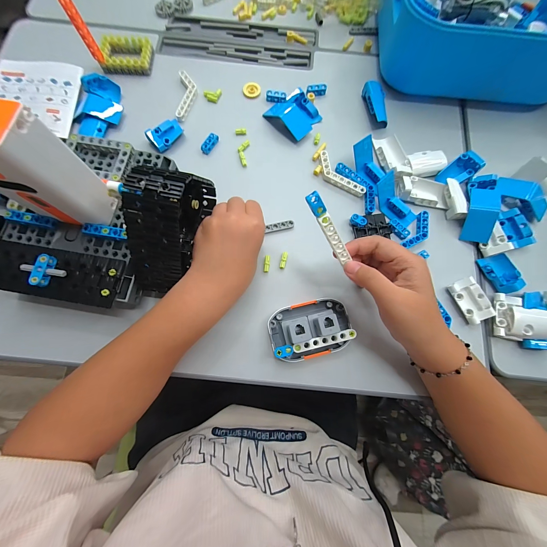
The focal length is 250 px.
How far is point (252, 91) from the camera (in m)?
0.361
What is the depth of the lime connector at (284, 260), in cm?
30.2
